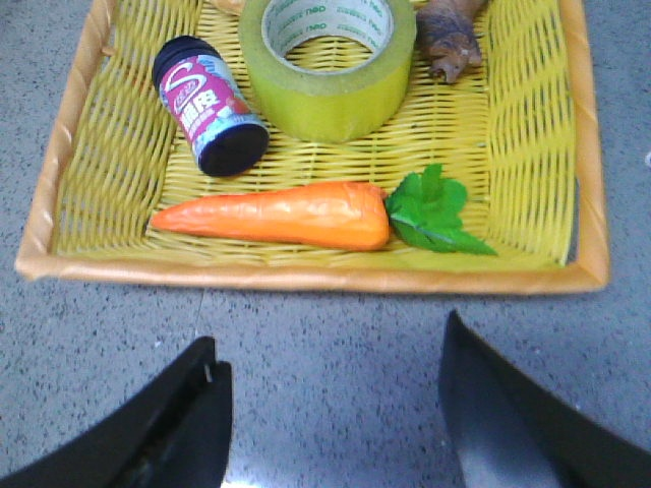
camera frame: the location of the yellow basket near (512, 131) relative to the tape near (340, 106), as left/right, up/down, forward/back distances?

Right 10.7 centimeters, down 1.3 centimeters, forward 1.3 centimeters

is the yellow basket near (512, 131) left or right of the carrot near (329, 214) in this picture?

Right

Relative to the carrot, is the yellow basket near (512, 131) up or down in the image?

Up

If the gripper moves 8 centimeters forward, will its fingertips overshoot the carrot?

No

